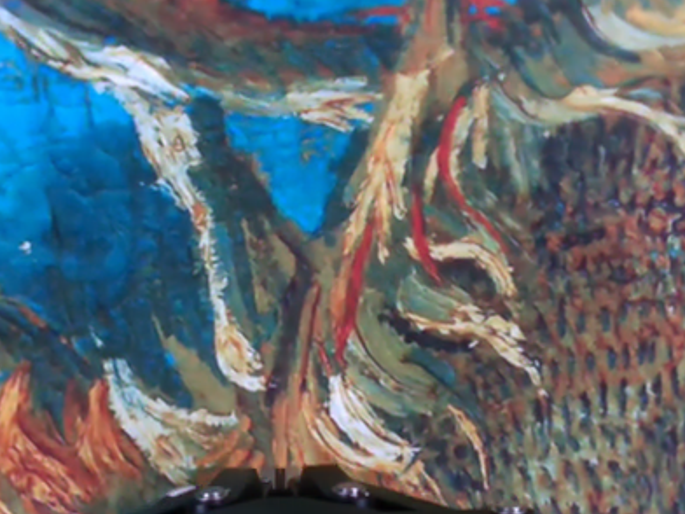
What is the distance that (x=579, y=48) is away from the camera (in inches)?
12.20

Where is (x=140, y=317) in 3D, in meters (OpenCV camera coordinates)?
(-0.076, 0.023, 0.292)

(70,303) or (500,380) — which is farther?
(500,380)

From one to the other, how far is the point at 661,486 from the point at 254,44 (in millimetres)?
234

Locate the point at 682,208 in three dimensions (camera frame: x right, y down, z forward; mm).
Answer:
(131, -18, 318)

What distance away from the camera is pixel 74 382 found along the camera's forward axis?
29.0 cm

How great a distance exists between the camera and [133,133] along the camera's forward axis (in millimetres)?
290

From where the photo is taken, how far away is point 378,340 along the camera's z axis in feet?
0.997

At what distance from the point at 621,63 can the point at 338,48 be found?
10.9 cm

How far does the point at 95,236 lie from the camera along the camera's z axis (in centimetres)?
28.8

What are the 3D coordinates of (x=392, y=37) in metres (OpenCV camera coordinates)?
(0.018, -0.082, 0.300)

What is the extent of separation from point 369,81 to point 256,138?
48 millimetres

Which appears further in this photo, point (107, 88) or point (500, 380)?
point (500, 380)

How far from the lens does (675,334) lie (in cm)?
32.0

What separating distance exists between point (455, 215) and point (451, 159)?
0.84 inches

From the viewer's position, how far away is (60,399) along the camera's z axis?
0.950 ft

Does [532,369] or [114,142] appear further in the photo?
[532,369]

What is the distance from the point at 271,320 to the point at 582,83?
0.489 feet

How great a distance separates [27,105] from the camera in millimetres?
284

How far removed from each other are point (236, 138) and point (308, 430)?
11.4 centimetres

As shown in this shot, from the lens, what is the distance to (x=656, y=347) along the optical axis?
31.9 centimetres
